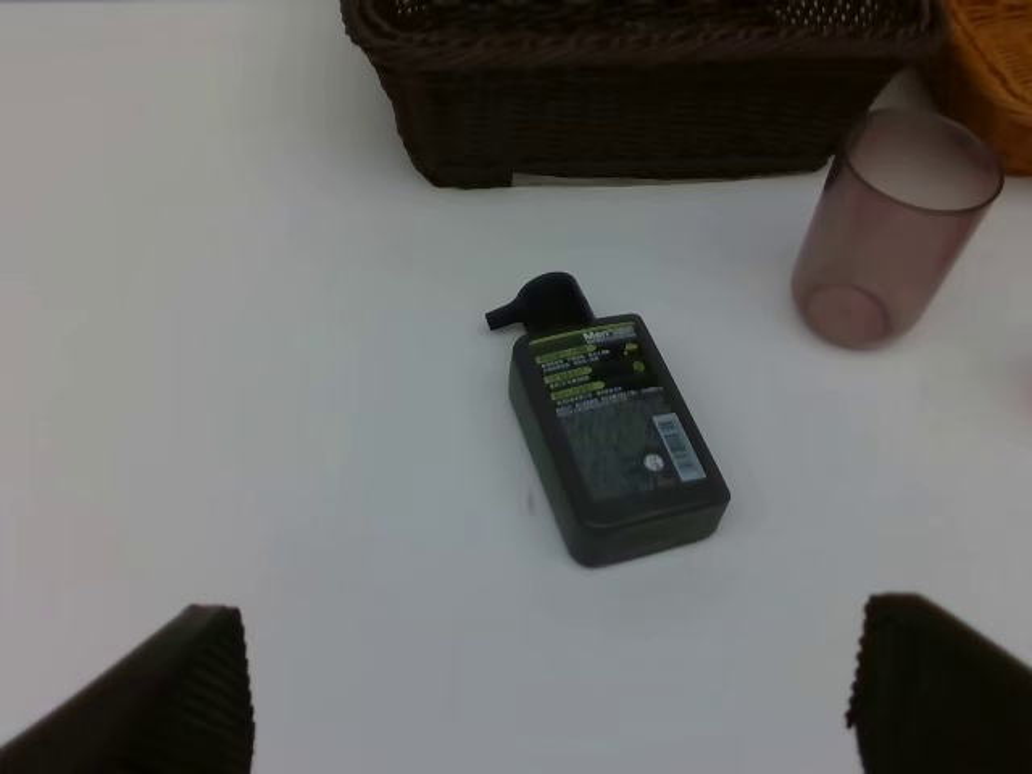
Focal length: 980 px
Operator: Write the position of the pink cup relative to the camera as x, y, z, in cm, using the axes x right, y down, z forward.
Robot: (15.3, -6.9, 41.2)
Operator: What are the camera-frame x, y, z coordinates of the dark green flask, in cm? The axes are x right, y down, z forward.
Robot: (3.6, 1.9, 39.5)
